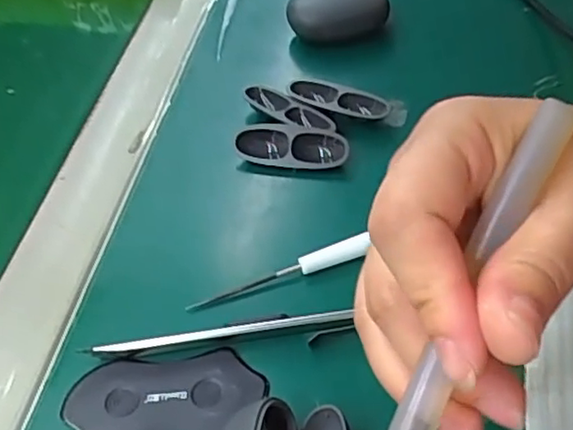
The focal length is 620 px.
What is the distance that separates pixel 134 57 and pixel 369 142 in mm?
170

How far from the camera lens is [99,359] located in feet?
0.930

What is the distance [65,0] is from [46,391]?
330 mm

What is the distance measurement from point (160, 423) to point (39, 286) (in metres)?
0.097

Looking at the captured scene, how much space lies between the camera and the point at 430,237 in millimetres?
146

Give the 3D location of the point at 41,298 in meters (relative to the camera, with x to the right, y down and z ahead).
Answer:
(-0.113, 0.040, 0.309)

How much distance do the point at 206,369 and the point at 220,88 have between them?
202 mm

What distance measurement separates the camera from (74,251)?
327 millimetres

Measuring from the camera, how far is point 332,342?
27.7 centimetres

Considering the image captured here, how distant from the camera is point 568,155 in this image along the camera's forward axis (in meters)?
0.161

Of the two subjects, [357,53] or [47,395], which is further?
[357,53]

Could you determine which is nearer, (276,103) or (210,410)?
(210,410)

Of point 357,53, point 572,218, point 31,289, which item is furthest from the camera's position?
point 357,53

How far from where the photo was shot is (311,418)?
248 millimetres

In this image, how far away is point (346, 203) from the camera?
0.360 metres

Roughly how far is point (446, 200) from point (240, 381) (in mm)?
155

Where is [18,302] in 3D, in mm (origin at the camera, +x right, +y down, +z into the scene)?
(-123, 42, 309)

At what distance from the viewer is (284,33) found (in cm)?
44.3

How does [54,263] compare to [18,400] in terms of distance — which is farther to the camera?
[54,263]

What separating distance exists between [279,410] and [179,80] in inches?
9.73

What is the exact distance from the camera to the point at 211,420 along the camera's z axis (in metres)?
0.261

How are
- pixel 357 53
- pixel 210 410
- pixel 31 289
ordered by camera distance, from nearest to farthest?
pixel 210 410 < pixel 31 289 < pixel 357 53

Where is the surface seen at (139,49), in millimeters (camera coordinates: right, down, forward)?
(-94, -107, 442)
